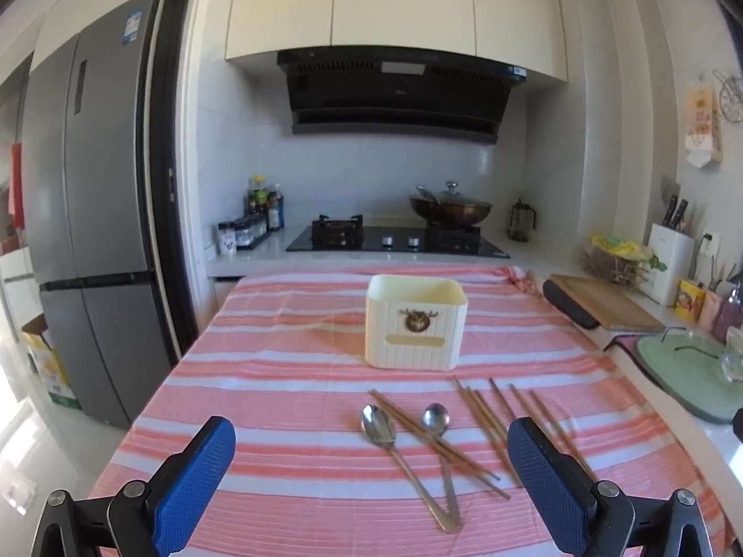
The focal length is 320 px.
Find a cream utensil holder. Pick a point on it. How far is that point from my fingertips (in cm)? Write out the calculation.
Where the fingertips would meet: pixel (369, 411), depth ≈ 13.1 cm
Cream utensil holder: pixel (414, 314), depth ≈ 49.0 cm
Forward = object depth - fingertip depth = 49.0 - 13.1 = 35.9 cm
Right of the fingertips ≈ 6.9 cm
Down from the fingertips ≈ -5.3 cm
Straight-line distance = √(forward² + right² + down²) = √(35.9² + 6.9² + (-5.3)²) = 36.9 cm
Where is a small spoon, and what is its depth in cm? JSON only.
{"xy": [377, 425], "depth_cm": 39.8}
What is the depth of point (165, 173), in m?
0.701
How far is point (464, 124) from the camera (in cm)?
112.5
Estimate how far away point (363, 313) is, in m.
0.720
